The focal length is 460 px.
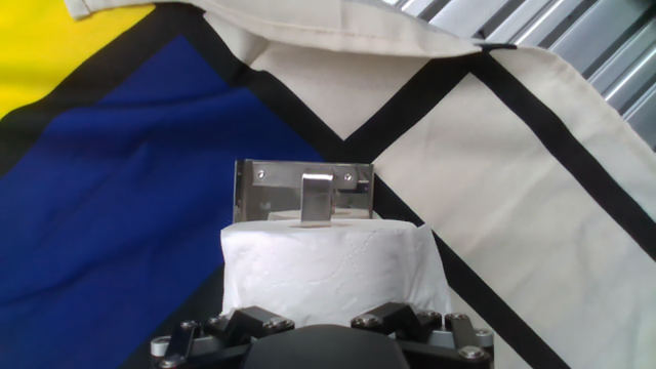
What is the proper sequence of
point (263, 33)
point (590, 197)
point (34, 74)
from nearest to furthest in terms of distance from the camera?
point (263, 33), point (34, 74), point (590, 197)

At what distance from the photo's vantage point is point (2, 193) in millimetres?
336

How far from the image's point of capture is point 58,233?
33.8 centimetres

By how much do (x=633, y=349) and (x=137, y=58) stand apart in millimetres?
434

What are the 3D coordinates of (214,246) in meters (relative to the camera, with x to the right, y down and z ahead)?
(-0.086, 0.049, 0.344)

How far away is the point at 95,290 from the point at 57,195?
0.074m

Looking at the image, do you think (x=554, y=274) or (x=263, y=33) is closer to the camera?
(x=263, y=33)

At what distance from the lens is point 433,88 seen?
34.6 cm

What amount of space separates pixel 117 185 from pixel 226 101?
0.100 metres

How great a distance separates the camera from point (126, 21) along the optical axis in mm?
341

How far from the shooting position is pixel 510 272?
35.4 cm

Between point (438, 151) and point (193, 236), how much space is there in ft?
0.637

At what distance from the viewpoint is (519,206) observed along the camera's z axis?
1.163ft

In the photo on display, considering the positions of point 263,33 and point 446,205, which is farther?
point 446,205

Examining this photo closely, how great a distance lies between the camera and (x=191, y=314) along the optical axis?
34.2cm

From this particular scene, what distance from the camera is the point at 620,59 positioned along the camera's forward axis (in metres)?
0.361

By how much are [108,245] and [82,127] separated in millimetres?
87

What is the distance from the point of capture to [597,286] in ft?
1.169

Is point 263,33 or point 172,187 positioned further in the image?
point 172,187

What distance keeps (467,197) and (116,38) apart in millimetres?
286

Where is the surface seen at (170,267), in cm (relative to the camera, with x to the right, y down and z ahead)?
(-11.8, 6.4, 34.2)

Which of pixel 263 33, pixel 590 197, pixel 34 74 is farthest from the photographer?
pixel 590 197

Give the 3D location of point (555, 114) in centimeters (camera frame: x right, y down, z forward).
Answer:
(16.9, -5.0, 35.0)
